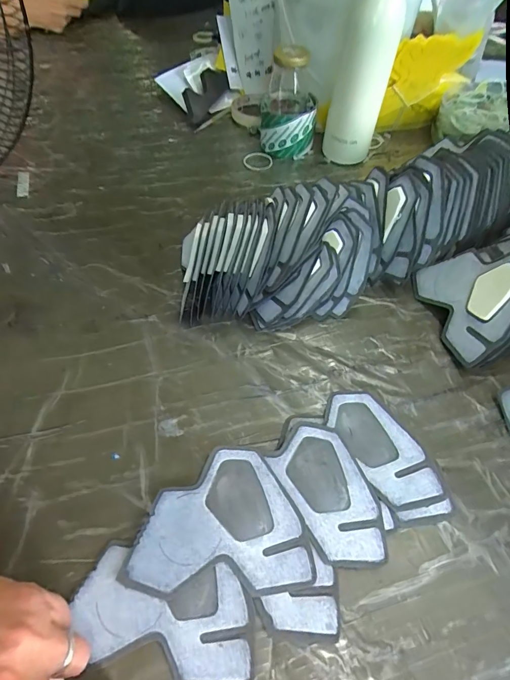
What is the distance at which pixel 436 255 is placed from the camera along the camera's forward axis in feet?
1.38

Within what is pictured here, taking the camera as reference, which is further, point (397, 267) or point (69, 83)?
point (69, 83)

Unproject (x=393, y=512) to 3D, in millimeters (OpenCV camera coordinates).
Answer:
(105, 130, 286)

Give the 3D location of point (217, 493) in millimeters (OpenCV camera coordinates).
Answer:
(-28, 116, 287)

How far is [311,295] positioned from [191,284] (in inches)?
4.80

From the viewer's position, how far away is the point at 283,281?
37.3cm

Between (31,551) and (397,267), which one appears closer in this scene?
(31,551)

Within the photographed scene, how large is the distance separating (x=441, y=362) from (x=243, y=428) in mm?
203

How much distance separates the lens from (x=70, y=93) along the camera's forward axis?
641 mm

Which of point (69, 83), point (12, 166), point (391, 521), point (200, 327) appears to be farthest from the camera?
point (69, 83)

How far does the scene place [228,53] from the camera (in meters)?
0.89

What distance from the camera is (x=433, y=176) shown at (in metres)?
0.39

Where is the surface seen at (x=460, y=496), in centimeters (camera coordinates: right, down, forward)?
(15.9, 12.1, 29.4)

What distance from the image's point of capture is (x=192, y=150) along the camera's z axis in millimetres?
582

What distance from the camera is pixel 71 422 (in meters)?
0.32

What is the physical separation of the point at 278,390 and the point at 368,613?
0.574ft

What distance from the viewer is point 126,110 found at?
0.63 meters

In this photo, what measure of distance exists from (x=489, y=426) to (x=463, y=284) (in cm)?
14.0

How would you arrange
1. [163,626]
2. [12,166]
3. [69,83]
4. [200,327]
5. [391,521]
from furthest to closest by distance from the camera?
[69,83], [12,166], [200,327], [391,521], [163,626]

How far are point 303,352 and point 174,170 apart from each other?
351 mm

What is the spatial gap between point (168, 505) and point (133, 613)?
2.64 inches

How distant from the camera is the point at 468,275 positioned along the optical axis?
0.38 meters

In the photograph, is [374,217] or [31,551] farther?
[374,217]
